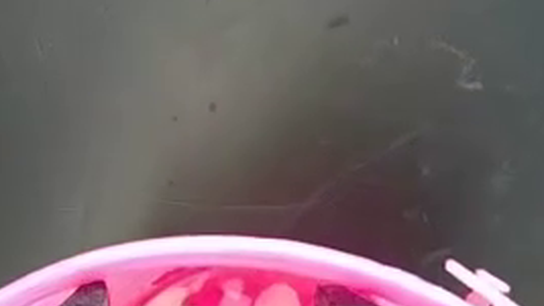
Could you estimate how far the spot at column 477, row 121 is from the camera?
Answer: roughly 21.5 cm
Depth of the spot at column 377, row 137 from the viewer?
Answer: roughly 21.5 cm
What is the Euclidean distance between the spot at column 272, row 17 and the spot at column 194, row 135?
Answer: roughly 4.4 cm
